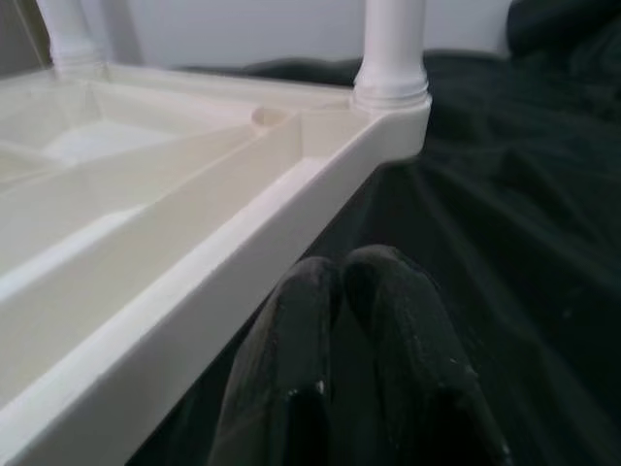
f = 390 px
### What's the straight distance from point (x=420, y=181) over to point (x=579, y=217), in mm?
My estimate is 80 mm.

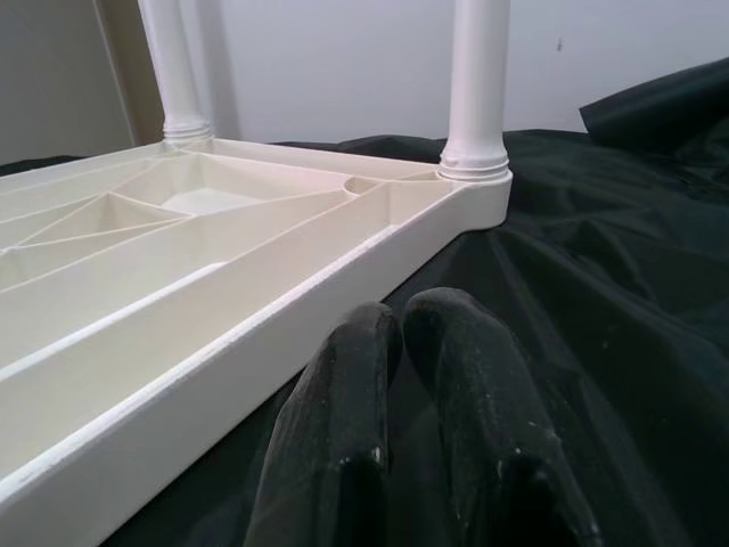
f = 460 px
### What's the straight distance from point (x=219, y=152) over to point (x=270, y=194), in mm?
My estimate is 159 mm.

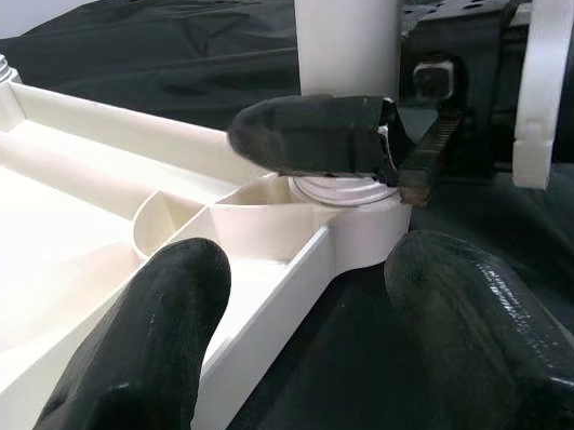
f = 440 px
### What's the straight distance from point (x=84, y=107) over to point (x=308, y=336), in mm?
My estimate is 198 mm.

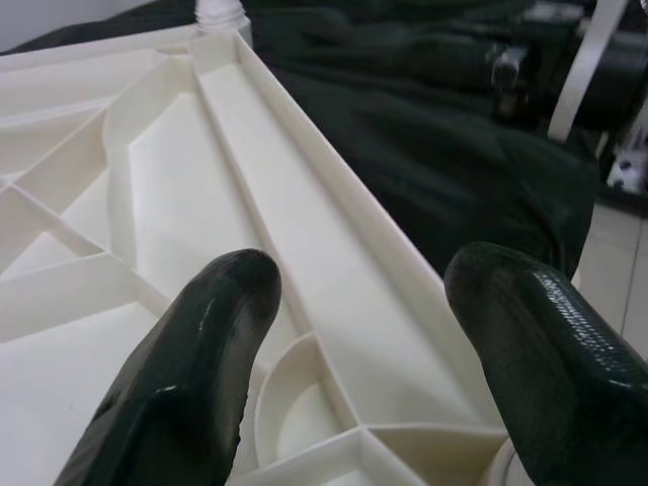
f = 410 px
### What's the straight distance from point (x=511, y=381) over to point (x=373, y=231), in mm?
My estimate is 106 mm.

